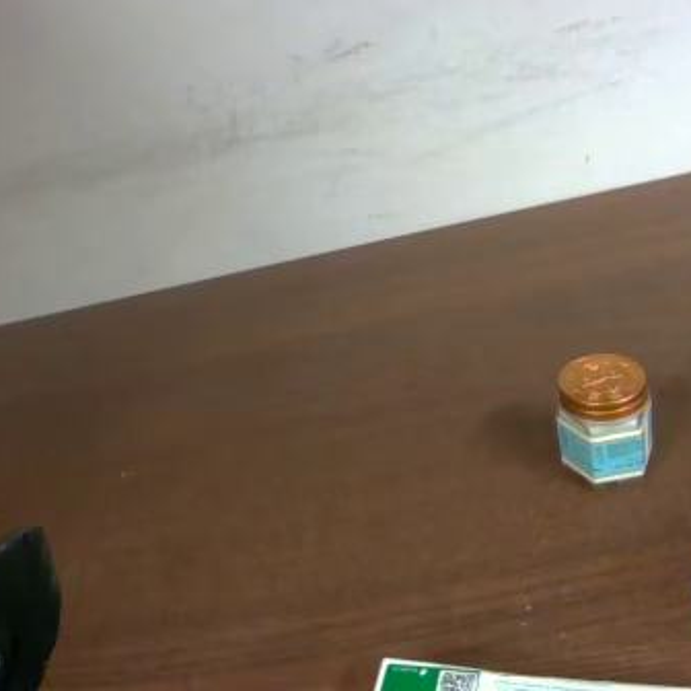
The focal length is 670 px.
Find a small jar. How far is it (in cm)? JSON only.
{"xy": [603, 422], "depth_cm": 29.7}
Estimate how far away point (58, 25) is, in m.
0.537
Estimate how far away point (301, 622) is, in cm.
29.4
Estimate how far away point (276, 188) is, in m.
0.607
